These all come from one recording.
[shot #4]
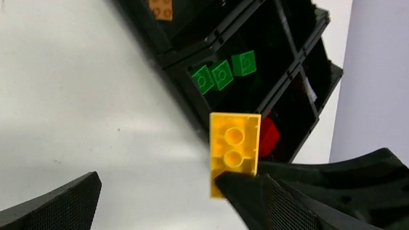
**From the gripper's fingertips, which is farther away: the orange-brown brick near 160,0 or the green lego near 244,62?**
the green lego

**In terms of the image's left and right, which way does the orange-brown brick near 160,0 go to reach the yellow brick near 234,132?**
right

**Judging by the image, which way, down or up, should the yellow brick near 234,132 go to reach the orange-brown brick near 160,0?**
up

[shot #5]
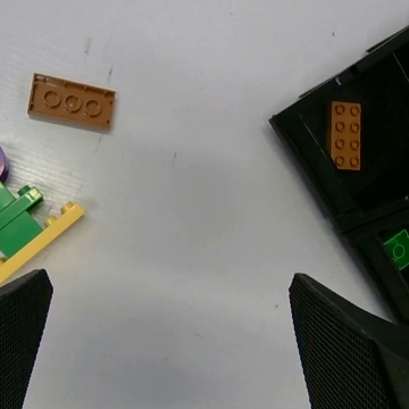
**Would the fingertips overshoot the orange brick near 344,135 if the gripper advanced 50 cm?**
yes

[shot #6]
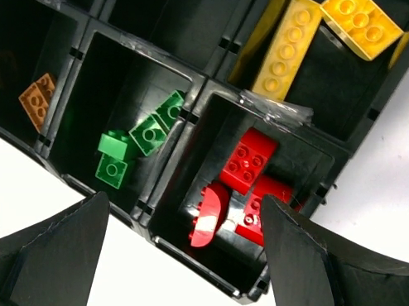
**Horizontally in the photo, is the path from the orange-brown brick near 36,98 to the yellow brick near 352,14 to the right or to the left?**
right

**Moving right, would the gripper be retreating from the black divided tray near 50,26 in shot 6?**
yes

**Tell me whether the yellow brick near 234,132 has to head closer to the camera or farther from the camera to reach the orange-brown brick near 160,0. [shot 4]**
farther

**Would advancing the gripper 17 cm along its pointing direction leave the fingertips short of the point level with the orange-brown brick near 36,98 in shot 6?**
yes

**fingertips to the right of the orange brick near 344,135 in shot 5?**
no

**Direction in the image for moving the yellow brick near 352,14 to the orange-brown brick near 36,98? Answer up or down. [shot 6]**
down

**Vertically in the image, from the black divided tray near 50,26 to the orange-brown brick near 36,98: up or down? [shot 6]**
down

